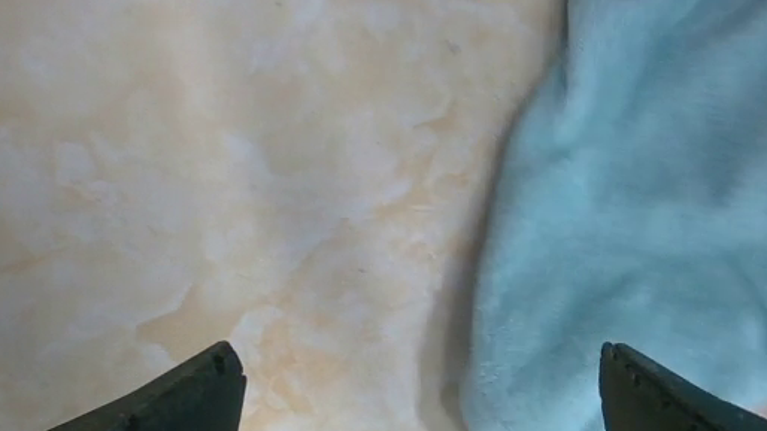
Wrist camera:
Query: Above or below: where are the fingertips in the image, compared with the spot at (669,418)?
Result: above
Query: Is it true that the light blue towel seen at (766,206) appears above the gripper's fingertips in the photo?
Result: yep
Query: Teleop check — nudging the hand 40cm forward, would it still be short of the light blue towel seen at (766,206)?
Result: nope
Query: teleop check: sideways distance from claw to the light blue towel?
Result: right: 18.2cm
